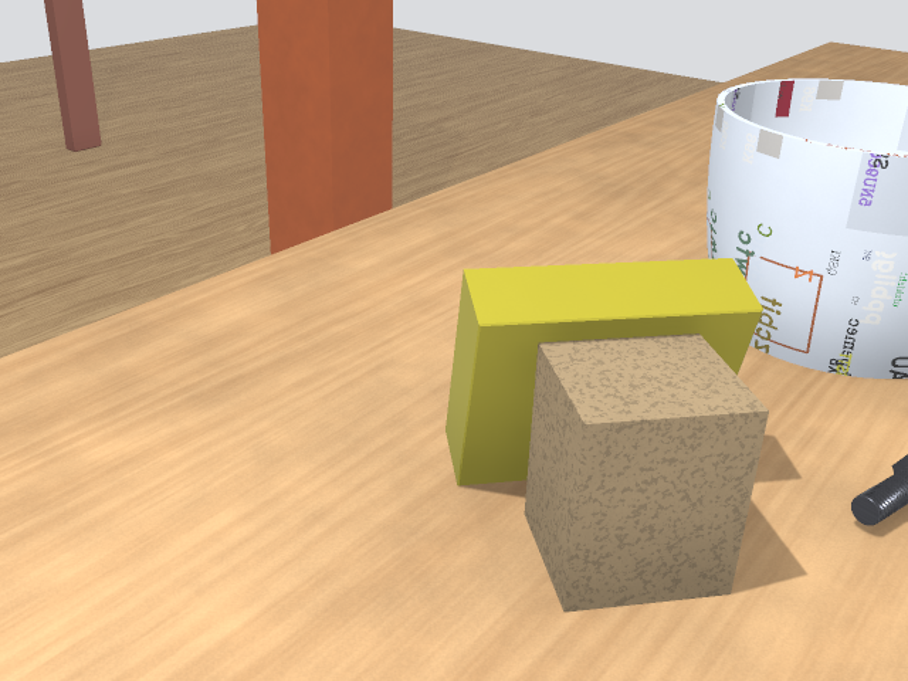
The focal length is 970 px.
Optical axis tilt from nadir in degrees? 63 degrees.
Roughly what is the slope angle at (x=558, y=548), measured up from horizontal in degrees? 90 degrees.
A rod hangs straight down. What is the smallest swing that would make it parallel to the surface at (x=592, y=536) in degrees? 0 degrees.
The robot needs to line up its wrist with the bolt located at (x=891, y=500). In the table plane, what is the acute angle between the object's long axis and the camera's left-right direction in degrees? 37 degrees.
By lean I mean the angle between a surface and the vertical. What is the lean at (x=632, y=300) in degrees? 74 degrees.
